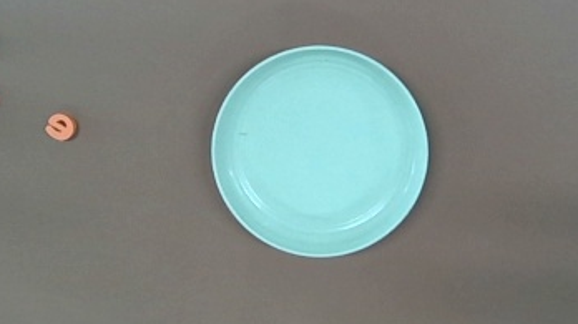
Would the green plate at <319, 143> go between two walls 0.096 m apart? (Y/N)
N
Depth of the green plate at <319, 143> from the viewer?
about 0.609 m
